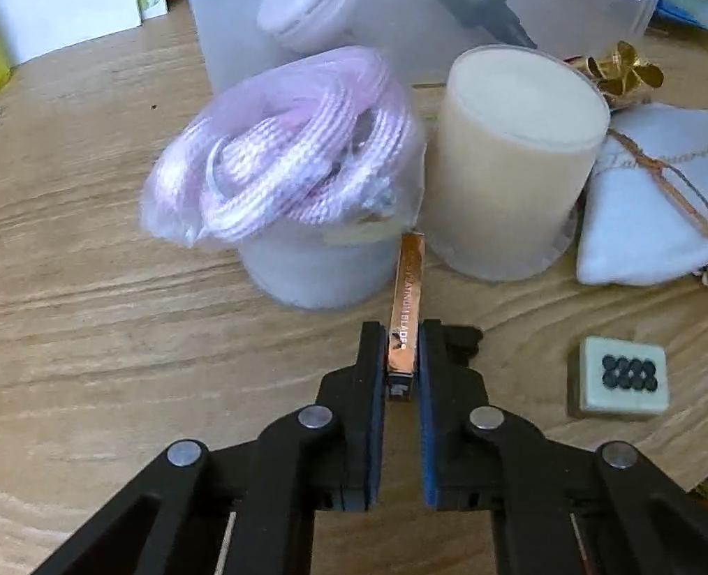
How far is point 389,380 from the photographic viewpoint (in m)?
0.113

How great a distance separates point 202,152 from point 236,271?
0.058 metres

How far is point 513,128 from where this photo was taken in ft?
0.350

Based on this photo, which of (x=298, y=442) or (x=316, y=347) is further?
(x=316, y=347)

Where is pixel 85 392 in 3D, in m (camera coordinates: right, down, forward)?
(-0.098, 0.041, 0.132)

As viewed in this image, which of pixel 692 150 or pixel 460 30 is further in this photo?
pixel 460 30

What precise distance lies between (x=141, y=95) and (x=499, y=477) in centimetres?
25.5

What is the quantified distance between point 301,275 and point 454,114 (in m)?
0.067

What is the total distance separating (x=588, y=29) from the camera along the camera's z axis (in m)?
0.185

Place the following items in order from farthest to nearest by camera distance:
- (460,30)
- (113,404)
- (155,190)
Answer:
(460,30)
(113,404)
(155,190)

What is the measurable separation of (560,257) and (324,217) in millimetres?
110

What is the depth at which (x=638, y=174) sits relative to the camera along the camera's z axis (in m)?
0.140

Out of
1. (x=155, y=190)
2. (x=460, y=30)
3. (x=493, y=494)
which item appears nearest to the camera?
(x=493, y=494)

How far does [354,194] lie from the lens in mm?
100

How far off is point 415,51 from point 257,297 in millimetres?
149

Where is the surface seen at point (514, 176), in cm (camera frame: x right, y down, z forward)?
(4.7, -3.2, 11.6)

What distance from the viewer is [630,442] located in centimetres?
12.4

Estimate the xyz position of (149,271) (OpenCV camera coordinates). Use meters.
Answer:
(-0.082, -0.004, 0.157)

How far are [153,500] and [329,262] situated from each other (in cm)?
8.2

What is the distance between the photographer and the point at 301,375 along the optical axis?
14.0 cm

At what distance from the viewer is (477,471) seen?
74mm

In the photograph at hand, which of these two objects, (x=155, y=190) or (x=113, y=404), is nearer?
(x=155, y=190)

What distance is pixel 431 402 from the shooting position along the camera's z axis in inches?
3.47
